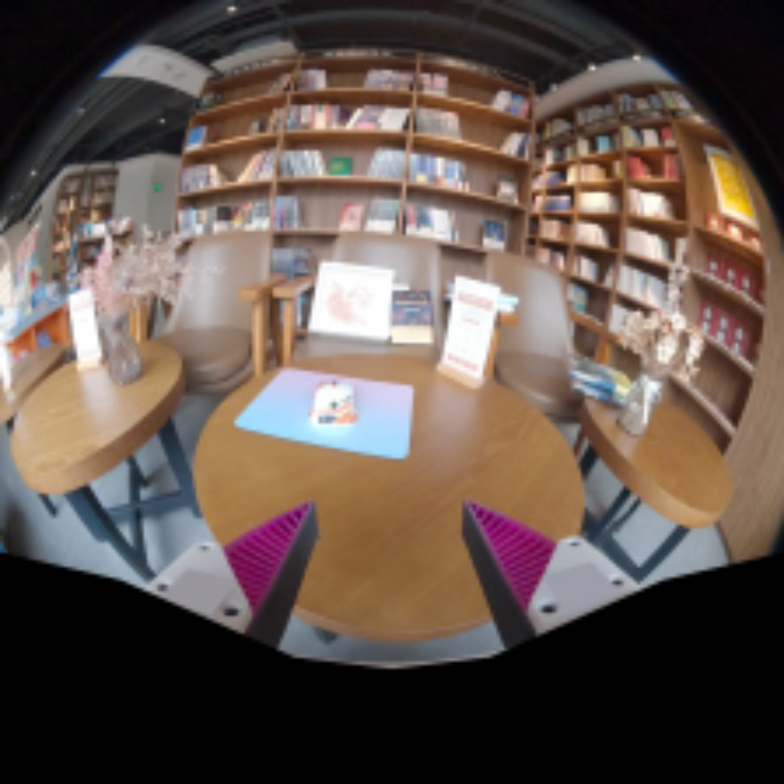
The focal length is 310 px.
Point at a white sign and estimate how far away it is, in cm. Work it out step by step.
Position in the image: (351, 299)
Edges: (316, 296), (389, 304)
Size in pixels = √((389 - 316)² + (304 - 296)²) = 73 px
Actual size ≈ 27.4 cm
Depth = focal length × actual size / size in pixels = 310 × 27.4 / 73 = 116.4 cm
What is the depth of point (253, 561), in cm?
9.1
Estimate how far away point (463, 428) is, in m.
0.486
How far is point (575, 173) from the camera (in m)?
2.104
